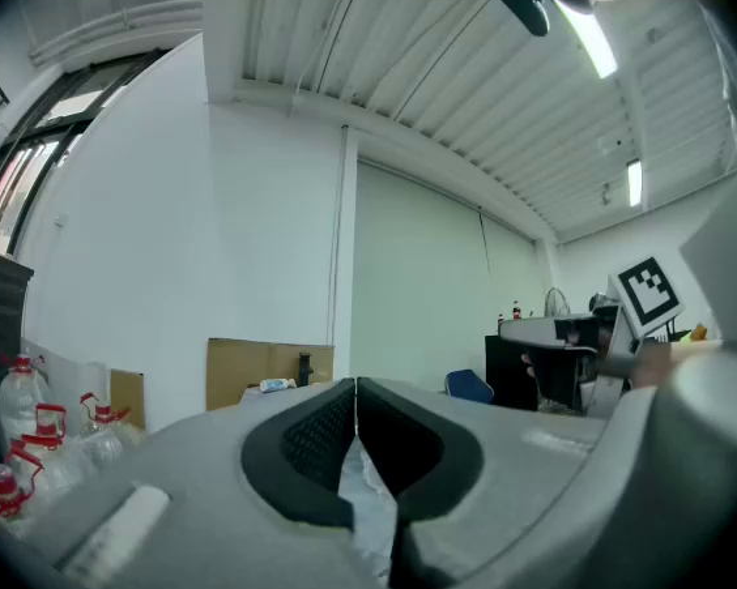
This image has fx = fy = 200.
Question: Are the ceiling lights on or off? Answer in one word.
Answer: On

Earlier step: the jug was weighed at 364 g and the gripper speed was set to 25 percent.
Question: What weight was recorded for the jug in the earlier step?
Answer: 364 g

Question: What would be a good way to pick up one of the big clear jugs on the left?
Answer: Lift it by its red handle.

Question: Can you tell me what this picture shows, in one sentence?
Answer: A wide-angle view from a gripper in a white-walled room with a ribbed ceiling, clear jugs with red handles on the left, and a device bearing a black-and-white square marker on the right.

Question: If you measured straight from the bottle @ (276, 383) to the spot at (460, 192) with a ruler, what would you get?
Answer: 2.52 metres

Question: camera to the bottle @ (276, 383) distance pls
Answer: 0.75 metres

